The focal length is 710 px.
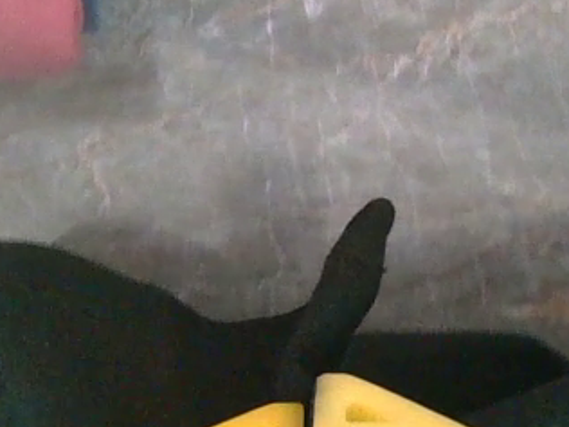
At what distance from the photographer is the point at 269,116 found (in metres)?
0.218

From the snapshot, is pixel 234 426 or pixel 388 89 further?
pixel 388 89

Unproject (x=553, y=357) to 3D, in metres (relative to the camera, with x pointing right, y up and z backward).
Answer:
(0.083, -0.044, -0.220)

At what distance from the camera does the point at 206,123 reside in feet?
0.714

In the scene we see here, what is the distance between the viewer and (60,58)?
159mm

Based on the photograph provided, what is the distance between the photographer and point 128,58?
0.216m

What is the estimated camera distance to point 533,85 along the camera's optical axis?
0.219m

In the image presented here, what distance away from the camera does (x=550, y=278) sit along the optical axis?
221 mm

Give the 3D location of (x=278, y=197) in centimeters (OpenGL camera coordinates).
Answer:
(-0.2, 0.5, -21.9)

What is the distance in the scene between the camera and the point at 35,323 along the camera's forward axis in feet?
0.609

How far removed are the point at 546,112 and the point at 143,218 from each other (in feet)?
0.427

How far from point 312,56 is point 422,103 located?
37 mm

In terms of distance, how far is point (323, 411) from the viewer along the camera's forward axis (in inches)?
3.31

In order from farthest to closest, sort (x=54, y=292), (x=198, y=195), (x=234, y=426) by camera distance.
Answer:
(x=198, y=195)
(x=54, y=292)
(x=234, y=426)

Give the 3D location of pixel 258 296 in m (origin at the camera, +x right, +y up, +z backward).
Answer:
(-0.008, -0.025, -0.219)

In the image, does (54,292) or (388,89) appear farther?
(388,89)

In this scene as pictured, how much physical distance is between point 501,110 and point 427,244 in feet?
0.157

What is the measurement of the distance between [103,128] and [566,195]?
146 mm

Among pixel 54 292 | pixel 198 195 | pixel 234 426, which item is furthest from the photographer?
pixel 198 195

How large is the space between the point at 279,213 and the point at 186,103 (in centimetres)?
4.4

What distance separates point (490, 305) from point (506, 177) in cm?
4.0

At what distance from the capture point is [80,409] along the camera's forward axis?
0.167 meters

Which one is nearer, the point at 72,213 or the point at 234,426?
the point at 234,426
